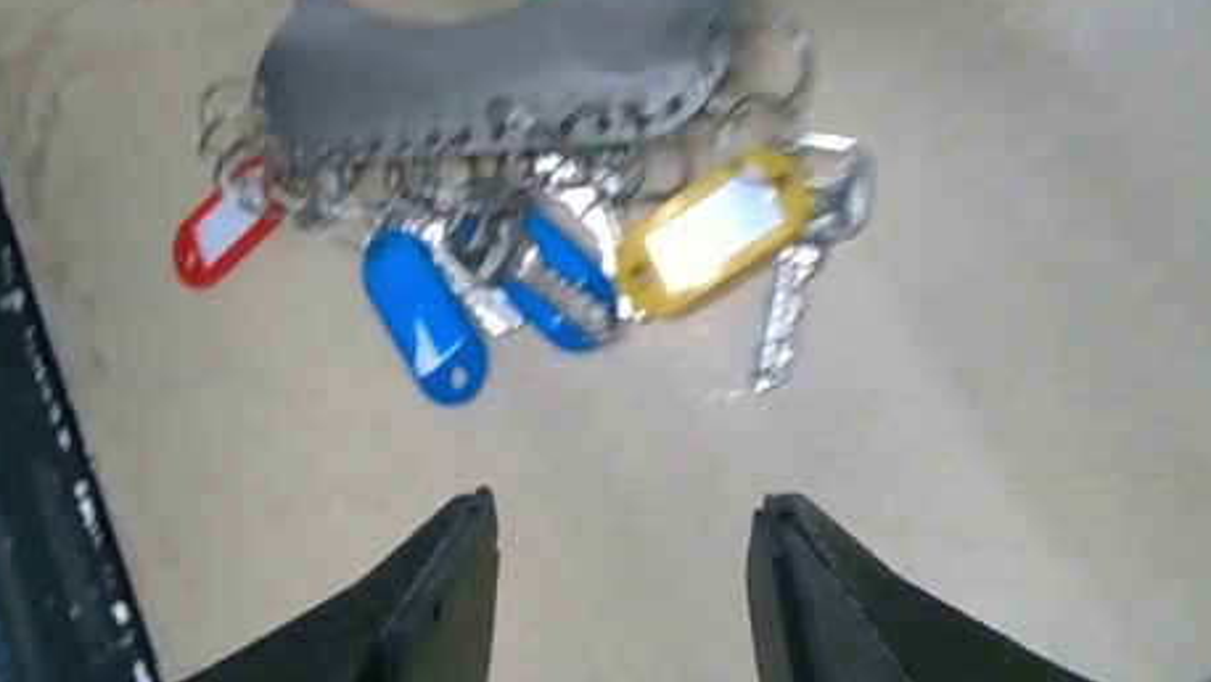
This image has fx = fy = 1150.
Q1. Hey, can you tell me if the yellow tag at (736,215) is narrower than 4 cm?
(A) No (B) Yes
A1. B

Q2. To place the red tag at (223,233) at the blue key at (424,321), which direction across the image would it travel, left or right?
(A) right (B) left
A2. A

Q3. which direction does the blue key need to be dragged to reach the yellow tag at (736,215), right or left?
(A) right (B) left
A3. A

Q4. Up or down in the image: which way must the yellow tag at (736,215) move to reach the blue key?
(A) down (B) up
A4. A

